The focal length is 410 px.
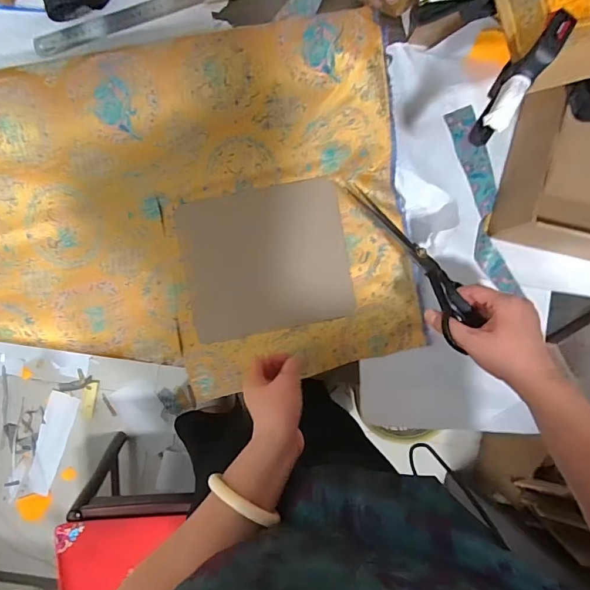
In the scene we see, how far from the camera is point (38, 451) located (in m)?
1.11

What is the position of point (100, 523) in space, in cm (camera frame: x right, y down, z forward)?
(-41.9, 49.4, 79.9)

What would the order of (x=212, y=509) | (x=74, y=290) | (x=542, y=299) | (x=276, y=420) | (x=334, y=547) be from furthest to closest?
1. (x=542, y=299)
2. (x=74, y=290)
3. (x=276, y=420)
4. (x=212, y=509)
5. (x=334, y=547)

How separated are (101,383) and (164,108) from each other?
3.092 feet

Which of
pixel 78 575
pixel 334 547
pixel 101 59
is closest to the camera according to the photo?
pixel 334 547

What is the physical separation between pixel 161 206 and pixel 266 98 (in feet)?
0.63

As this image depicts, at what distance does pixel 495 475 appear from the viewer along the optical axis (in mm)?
1239

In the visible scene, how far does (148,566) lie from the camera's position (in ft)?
1.10

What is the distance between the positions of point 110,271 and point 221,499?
35.1cm

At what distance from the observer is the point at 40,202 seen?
1.736 feet

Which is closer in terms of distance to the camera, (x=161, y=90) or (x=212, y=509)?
(x=212, y=509)

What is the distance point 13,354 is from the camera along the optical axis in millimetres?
1100

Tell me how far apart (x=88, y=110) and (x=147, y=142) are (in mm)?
73

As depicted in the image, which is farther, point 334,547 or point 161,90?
point 161,90

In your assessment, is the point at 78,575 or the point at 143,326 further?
the point at 78,575

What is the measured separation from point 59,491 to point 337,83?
1279 millimetres

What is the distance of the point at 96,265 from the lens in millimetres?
551

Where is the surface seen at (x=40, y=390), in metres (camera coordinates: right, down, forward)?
(-0.770, 0.287, 1.140)

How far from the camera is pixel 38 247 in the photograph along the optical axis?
0.54 m

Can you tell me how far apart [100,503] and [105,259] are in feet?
2.01

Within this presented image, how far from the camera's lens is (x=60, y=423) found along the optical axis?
44.51 inches

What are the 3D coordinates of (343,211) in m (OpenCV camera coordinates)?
(0.063, -0.110, 0.583)

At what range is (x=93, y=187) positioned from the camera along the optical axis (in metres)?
0.53
